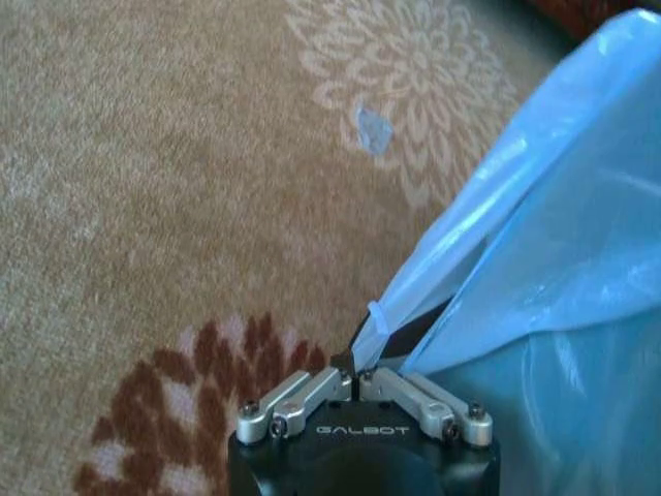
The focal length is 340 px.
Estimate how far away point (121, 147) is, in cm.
30.2
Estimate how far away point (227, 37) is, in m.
0.40
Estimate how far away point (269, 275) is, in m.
0.31
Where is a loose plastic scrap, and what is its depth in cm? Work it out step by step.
Location: (373, 128)
Endpoints: (355, 124), (389, 141)
Size in the image = √((389 − 355)² + (141 − 124)²) = 38 px
Physical size ≈ 4.9 cm
Depth = focal length × physical size / size in the image = 340 × 4.9 / 38 = 43.8 cm
